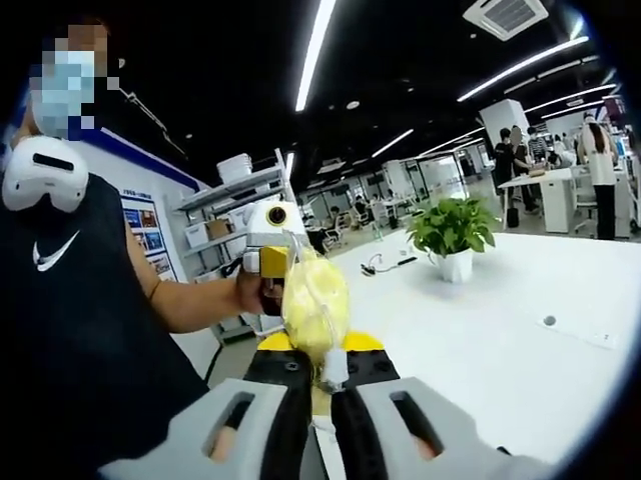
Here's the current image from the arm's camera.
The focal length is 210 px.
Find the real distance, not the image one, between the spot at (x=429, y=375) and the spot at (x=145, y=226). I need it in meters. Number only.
2.32
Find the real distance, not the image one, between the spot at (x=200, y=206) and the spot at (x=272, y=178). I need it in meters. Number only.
1.08
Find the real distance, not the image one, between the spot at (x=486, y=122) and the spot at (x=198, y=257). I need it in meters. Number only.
6.77
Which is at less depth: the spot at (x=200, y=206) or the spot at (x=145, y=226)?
spot at (x=145, y=226)
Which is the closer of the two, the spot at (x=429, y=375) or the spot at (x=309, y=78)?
spot at (x=429, y=375)
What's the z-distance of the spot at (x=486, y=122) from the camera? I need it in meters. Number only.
3.57
